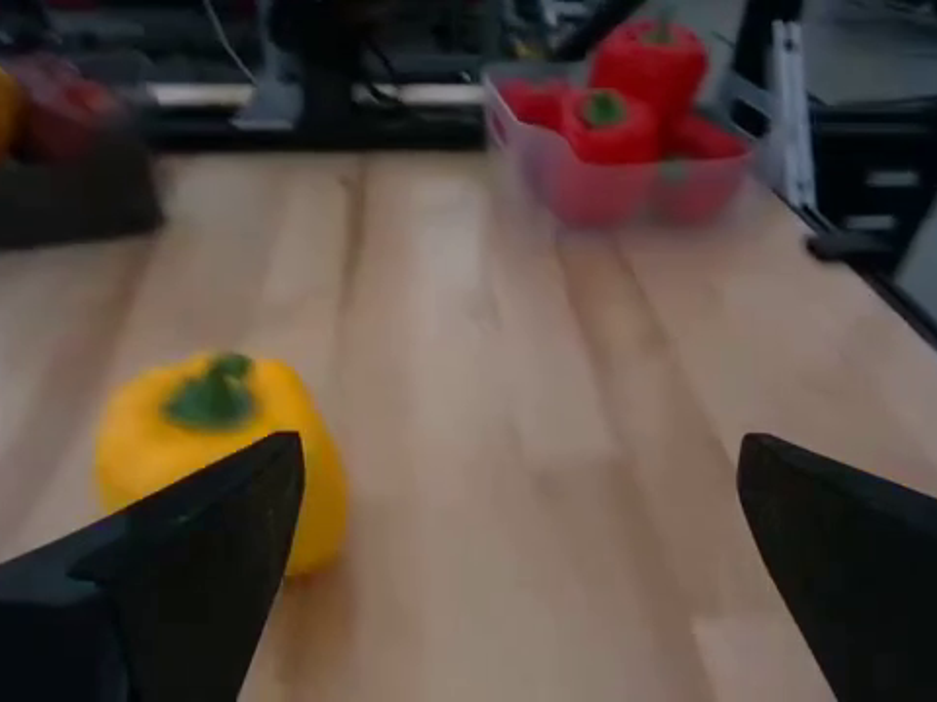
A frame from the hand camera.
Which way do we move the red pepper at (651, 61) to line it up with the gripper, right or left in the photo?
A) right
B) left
B
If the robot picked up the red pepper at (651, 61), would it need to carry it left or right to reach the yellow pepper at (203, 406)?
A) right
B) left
B
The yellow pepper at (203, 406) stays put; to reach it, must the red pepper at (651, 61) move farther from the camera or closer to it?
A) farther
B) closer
B
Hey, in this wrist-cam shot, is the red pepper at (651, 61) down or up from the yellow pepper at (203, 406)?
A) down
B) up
B
